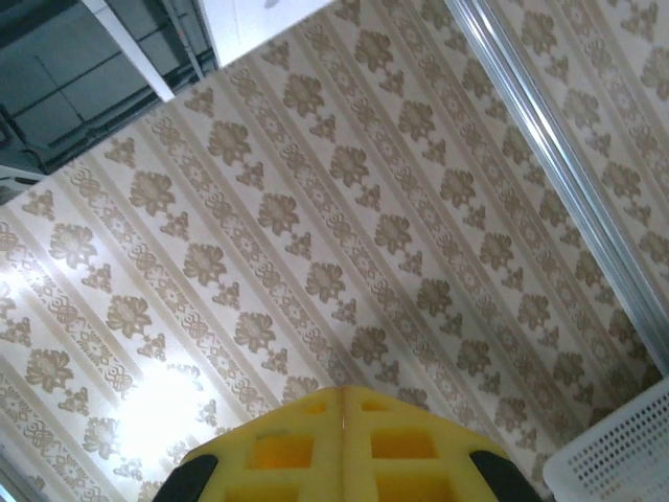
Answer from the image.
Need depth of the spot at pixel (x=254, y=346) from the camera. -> ~669 mm
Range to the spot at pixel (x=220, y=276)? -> ~653 mm
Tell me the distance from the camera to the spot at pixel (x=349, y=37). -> ~664 mm
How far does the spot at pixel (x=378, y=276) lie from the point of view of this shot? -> ~697 mm
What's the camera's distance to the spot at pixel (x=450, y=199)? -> ~711 mm
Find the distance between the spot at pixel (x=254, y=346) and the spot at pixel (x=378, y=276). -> ~237 mm
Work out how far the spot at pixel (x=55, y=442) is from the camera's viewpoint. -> ~626 mm
